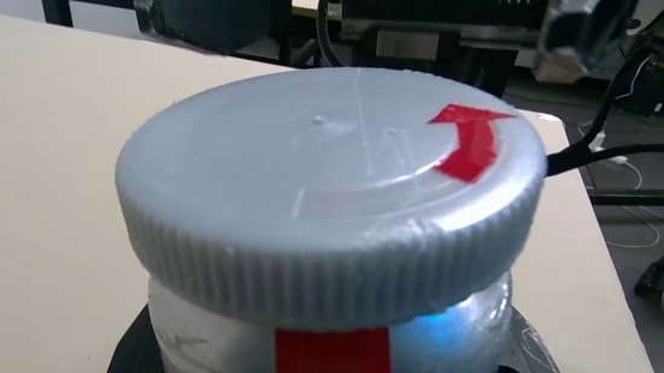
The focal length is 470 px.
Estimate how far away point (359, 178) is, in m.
0.06
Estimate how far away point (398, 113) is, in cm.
7.6
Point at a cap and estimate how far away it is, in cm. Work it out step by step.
Position in the image: (332, 199)
Endpoints: (120, 199), (537, 199)
Apparent size = 537 - 120 = 417 px
Real size ≈ 5.5 cm
Distance from the camera = focal length × real size / apparent size = 470 × 5.5 / 417 = 6.2 cm
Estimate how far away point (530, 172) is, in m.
0.06
